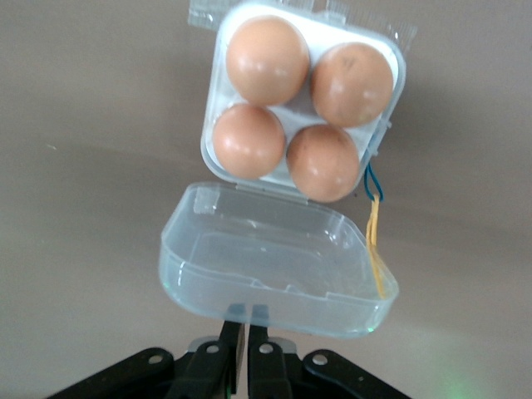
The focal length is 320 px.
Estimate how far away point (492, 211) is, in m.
0.265
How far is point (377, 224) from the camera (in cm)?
27.1
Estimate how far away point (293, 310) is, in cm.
14.3
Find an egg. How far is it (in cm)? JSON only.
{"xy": [267, 57], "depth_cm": 15.3}
